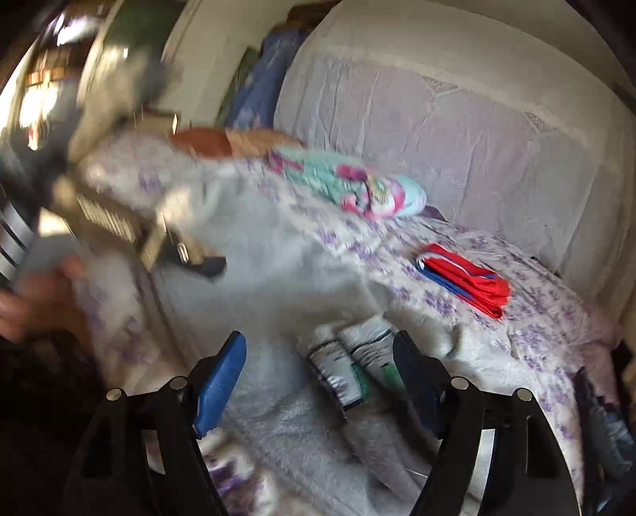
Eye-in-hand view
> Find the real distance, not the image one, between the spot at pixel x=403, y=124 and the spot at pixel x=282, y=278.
0.906 m
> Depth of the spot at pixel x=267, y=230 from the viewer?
0.265 m
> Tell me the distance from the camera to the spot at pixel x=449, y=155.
0.756 m
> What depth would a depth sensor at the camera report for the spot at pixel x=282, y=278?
0.237 m
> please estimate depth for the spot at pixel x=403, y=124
0.813 m
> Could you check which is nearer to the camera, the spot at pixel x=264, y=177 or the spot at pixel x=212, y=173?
the spot at pixel x=212, y=173
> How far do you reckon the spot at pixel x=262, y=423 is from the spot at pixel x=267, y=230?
0.196 m
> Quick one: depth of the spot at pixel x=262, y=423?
0.129 m
